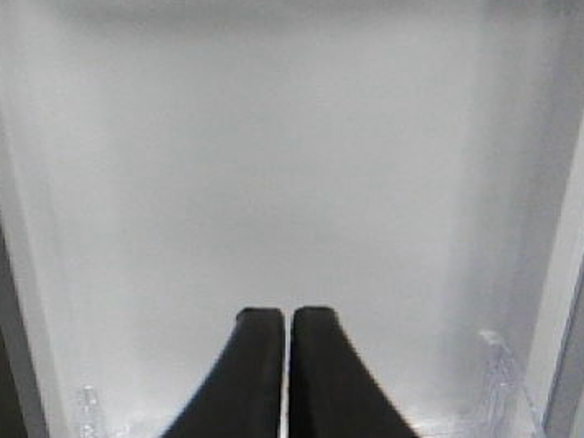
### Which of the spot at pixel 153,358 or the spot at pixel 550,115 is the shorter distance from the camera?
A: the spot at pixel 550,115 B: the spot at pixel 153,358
A

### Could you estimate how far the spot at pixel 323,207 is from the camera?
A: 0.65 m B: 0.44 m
B

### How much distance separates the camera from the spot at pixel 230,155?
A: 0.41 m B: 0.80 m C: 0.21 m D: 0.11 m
A

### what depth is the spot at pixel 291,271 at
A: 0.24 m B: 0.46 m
B

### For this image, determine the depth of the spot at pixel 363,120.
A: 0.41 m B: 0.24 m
A

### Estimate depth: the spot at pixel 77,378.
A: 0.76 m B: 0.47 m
B

